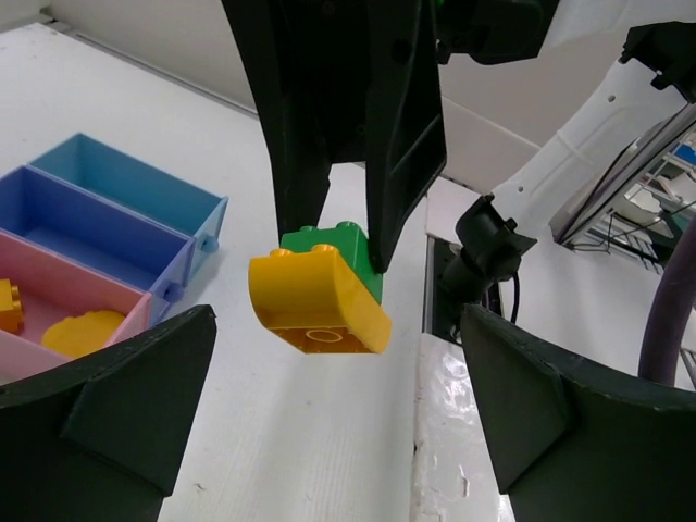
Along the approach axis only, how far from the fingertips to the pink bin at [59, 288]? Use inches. 5.1
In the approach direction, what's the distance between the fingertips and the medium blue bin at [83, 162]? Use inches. 11.5
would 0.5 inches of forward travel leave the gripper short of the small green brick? yes
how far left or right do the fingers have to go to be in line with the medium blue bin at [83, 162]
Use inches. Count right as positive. -11.1
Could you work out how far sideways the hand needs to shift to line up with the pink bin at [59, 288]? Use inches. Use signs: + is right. -9.5
